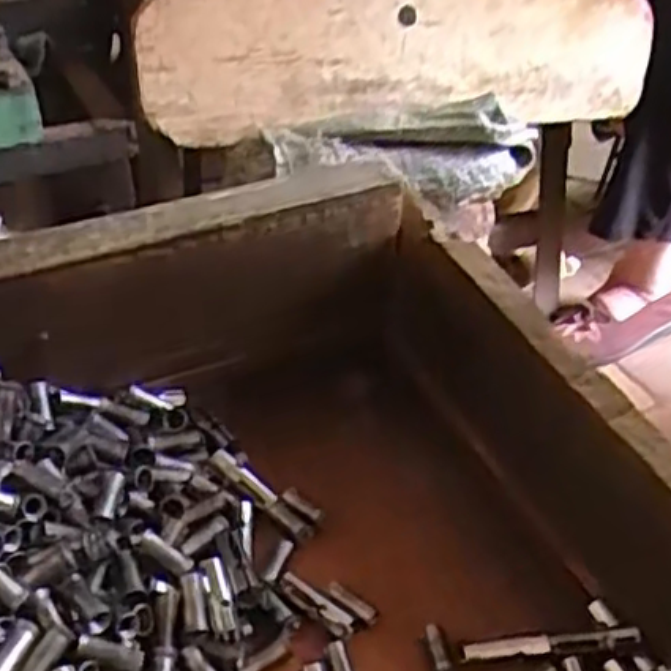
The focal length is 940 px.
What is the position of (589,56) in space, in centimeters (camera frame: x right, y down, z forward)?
(27.8, -30.6, 105.4)

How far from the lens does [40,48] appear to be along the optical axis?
1.064 meters

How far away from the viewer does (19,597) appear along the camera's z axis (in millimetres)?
343

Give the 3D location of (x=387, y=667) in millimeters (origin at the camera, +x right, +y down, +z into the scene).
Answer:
(22, 138, 388)

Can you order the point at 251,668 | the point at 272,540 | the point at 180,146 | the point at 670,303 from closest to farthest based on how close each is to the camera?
the point at 251,668 < the point at 272,540 < the point at 180,146 < the point at 670,303

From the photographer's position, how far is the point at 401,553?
1.433 feet

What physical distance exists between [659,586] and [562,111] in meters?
0.807

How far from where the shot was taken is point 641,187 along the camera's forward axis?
3.986 feet

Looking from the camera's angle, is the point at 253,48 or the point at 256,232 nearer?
the point at 256,232

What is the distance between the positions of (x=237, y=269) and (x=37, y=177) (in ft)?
1.780

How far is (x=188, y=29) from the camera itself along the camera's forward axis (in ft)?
3.126

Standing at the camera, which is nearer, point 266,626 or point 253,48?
point 266,626

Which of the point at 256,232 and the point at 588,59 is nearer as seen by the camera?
the point at 256,232

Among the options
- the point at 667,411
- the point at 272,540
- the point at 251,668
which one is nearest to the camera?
the point at 251,668

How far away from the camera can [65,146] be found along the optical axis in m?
0.926

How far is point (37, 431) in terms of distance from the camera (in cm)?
41.8

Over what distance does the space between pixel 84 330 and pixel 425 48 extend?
26.99 inches

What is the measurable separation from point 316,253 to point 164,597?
0.640ft

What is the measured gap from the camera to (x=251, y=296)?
481mm

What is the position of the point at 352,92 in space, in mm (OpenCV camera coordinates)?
(18, -257, 1014)

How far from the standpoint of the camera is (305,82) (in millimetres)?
987

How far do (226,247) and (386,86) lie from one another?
0.621m

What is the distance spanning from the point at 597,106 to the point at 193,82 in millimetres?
463
